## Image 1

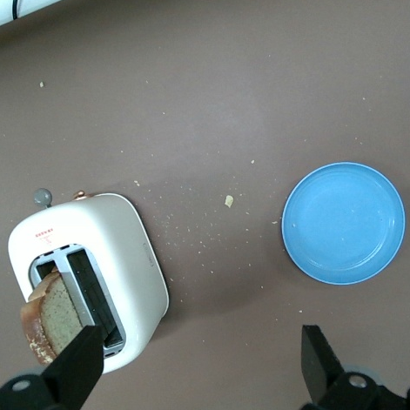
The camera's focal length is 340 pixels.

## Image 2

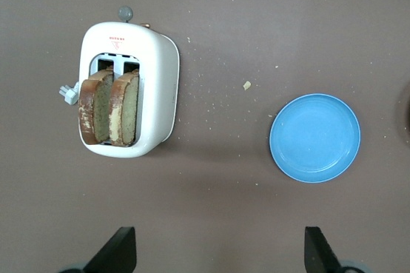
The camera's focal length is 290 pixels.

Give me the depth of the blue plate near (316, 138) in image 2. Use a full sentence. In camera coordinates, the blue plate near (316, 138) in image 2 has a depth of 63.8 centimetres.
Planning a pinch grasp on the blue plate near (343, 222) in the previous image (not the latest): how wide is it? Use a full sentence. For the blue plate near (343, 222) in the previous image (not the latest), the width is 19.9 centimetres.
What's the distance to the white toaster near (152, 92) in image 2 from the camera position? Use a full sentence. Looking through the camera, the white toaster near (152, 92) in image 2 is about 46.4 centimetres away.
